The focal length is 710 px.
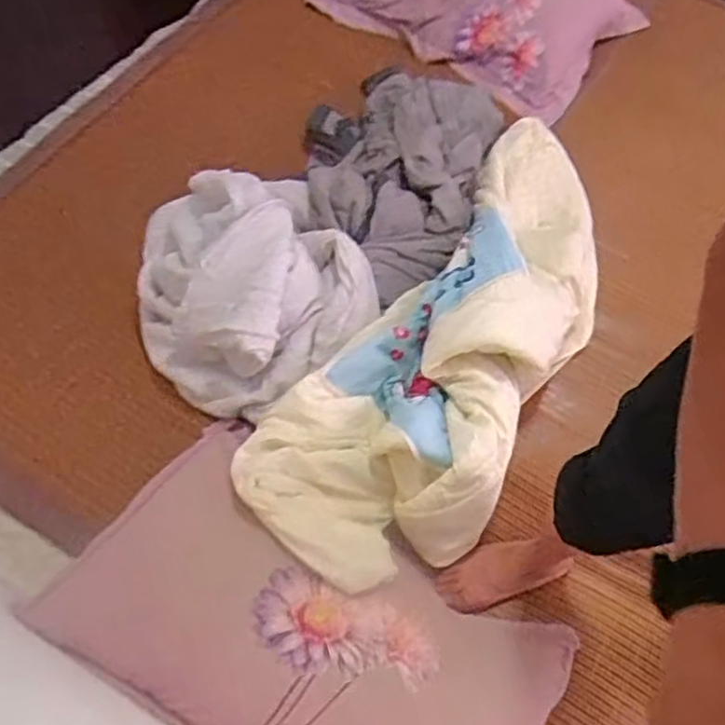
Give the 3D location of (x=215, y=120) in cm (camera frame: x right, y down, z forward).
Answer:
(-33.3, -55.5, 169.4)

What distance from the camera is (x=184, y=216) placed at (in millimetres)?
1296

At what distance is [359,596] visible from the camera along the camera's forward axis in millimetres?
1005

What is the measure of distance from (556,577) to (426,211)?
692mm

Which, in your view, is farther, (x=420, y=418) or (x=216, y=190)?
(x=216, y=190)

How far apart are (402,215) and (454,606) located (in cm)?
68.5

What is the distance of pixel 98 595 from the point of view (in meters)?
1.029

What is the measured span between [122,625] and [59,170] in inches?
40.24

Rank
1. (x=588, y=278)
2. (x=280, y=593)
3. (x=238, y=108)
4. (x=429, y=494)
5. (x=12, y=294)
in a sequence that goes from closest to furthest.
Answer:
(x=280, y=593), (x=429, y=494), (x=588, y=278), (x=12, y=294), (x=238, y=108)

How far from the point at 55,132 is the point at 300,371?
79.1 cm

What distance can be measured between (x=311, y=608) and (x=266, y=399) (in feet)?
1.181

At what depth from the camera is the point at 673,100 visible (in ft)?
5.523

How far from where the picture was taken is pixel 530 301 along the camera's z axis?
1203mm

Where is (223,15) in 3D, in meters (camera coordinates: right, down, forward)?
(-0.312, -0.790, 1.685)

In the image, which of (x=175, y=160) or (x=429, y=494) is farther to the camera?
(x=175, y=160)

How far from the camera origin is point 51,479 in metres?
1.239

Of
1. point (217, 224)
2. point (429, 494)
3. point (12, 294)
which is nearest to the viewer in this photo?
point (429, 494)

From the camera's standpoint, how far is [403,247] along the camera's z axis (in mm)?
1292

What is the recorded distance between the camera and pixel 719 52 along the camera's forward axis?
176.2 cm

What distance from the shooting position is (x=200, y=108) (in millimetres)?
1669

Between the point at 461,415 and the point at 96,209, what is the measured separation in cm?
104.4

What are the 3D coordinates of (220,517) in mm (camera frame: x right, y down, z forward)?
(-215, 238, 1107)

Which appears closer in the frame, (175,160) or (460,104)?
(460,104)
